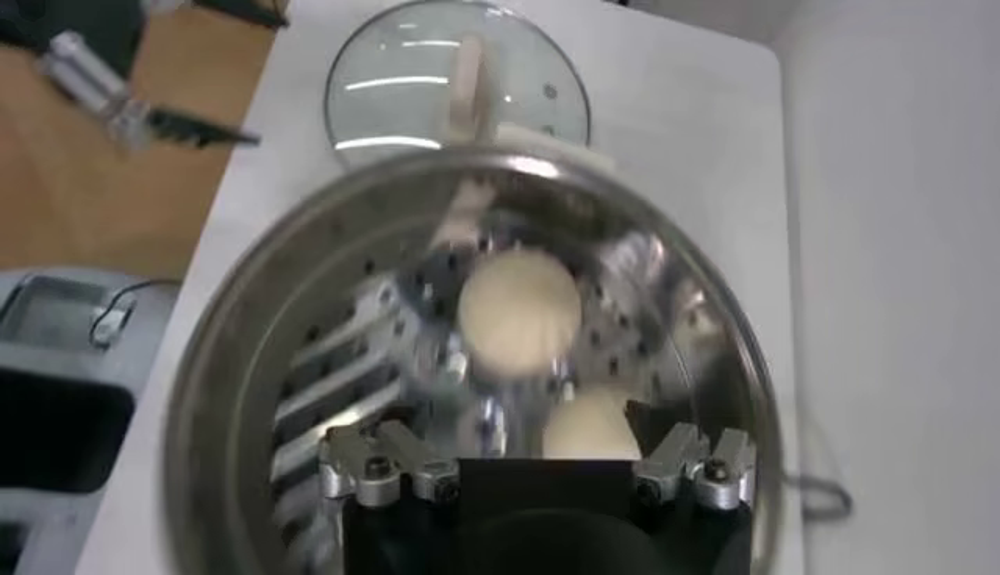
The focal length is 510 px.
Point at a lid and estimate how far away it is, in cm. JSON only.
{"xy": [386, 100], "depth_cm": 53.8}
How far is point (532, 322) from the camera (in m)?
0.291
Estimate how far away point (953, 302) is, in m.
0.388
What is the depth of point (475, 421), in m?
0.305
